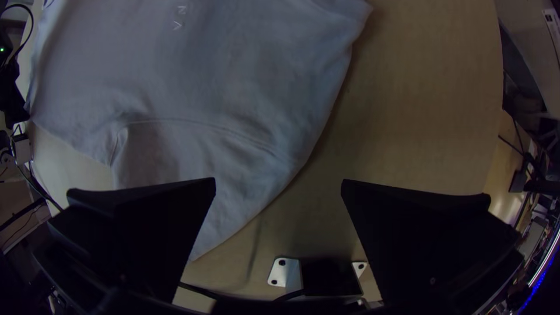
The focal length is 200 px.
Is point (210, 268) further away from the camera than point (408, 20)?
Yes.
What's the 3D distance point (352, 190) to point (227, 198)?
Around 12.2 centimeters.
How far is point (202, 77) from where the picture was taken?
Around 15.6 centimeters.
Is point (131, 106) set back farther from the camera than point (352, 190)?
Yes.
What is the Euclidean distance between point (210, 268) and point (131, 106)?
Around 20.6 centimeters.
